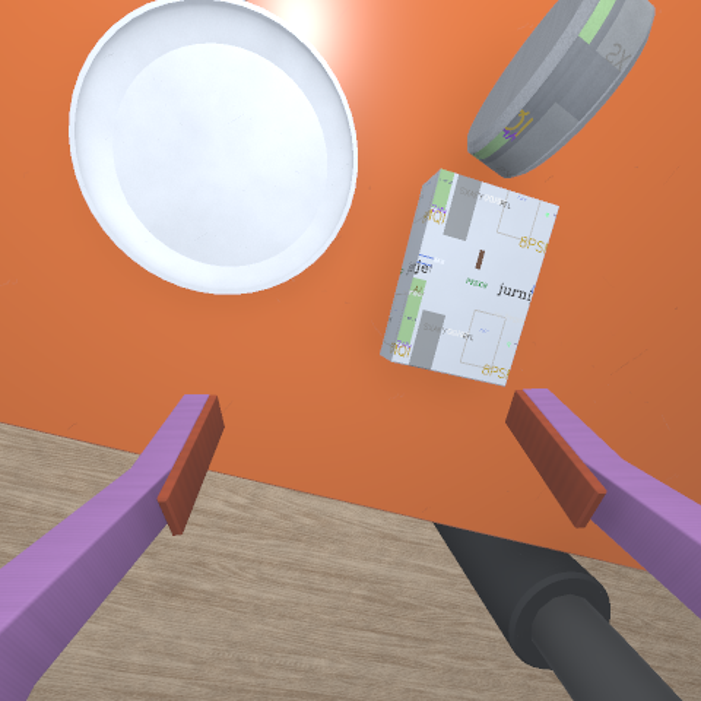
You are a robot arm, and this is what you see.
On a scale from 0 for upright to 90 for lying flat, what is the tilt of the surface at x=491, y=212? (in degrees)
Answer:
90
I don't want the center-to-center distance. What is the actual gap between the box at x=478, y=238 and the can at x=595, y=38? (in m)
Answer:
0.006
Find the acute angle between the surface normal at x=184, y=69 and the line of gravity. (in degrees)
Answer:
0
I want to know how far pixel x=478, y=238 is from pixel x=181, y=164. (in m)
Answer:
0.185
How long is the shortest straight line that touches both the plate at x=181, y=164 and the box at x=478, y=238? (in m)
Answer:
0.045
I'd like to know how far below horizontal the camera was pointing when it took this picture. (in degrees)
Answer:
77
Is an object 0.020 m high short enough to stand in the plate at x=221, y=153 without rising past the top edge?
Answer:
No
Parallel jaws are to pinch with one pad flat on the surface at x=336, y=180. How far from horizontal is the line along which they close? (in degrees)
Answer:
65
